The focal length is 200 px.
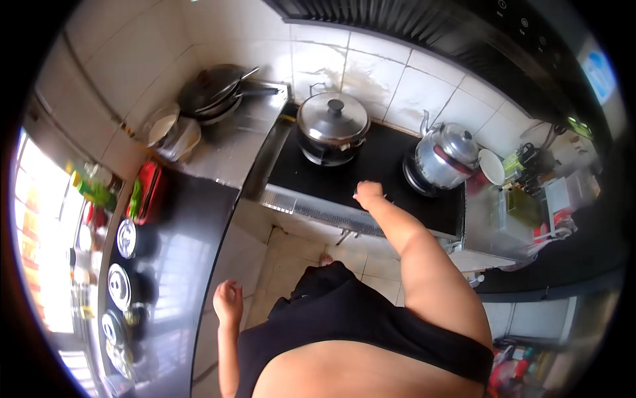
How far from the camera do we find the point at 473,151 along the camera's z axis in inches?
20.63

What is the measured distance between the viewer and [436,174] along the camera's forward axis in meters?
0.616

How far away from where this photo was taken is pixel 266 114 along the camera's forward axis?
30.48 inches

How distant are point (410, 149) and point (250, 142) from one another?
1.983 ft

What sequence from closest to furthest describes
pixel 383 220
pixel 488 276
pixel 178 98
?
pixel 383 220 < pixel 178 98 < pixel 488 276

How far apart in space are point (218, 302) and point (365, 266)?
111.7 centimetres

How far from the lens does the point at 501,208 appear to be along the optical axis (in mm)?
673

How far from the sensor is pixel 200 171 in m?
0.656

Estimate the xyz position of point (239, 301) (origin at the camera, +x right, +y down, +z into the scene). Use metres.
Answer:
(-0.208, 0.258, 0.405)

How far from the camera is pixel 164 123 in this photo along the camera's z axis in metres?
0.511

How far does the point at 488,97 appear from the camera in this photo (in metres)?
0.503

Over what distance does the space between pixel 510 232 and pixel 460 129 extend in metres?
0.540

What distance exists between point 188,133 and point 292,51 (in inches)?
19.01

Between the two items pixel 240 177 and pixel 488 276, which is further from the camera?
pixel 488 276

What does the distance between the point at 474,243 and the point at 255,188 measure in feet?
3.174

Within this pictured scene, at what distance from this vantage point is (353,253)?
4.322 feet

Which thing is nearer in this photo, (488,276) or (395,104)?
(395,104)

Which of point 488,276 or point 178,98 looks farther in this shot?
point 488,276

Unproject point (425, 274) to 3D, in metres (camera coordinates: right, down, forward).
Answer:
(0.150, 0.122, 0.264)

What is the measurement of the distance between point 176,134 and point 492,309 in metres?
2.378

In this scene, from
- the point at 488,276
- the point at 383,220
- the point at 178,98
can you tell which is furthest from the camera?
the point at 488,276

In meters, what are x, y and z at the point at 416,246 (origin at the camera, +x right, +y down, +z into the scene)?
(0.162, 0.094, 0.331)

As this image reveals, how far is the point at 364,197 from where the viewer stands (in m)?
0.585
